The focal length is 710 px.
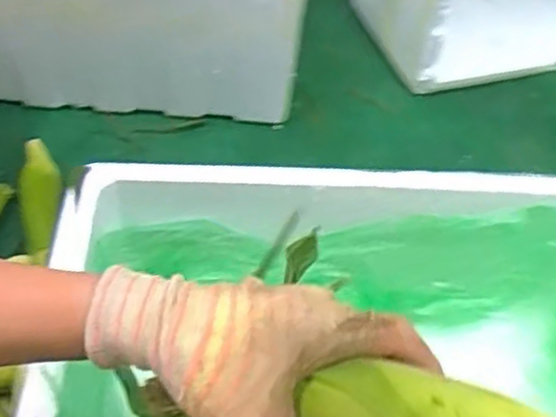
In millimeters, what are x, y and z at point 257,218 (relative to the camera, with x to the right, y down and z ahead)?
(-22, 11, 779)

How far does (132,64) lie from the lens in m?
1.103

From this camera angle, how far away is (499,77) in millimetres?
1359

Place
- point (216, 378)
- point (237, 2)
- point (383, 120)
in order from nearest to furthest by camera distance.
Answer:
point (216, 378), point (237, 2), point (383, 120)

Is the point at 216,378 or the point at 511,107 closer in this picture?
the point at 216,378

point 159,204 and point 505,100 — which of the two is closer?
point 159,204

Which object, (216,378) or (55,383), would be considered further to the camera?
(55,383)

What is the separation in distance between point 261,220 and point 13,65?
1.803ft

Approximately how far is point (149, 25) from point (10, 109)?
30.8 centimetres

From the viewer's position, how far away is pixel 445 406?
0.975ft

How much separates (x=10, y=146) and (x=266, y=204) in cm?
55.2

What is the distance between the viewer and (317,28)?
1389 millimetres

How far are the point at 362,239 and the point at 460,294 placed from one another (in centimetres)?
16.9

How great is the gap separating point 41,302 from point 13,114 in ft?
2.976

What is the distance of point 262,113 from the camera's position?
1.198m

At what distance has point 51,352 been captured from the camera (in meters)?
0.368

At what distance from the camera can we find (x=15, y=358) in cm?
37.0

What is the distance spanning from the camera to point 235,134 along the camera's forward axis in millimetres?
1198

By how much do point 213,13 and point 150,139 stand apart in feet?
0.870

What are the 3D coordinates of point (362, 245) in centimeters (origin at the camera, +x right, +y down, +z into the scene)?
(9.6, 4.1, 81.7)

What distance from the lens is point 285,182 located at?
0.748 meters

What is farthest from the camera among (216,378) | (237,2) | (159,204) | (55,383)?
(237,2)

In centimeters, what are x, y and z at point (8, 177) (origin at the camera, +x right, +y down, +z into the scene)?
(-41.2, -4.7, 108.8)
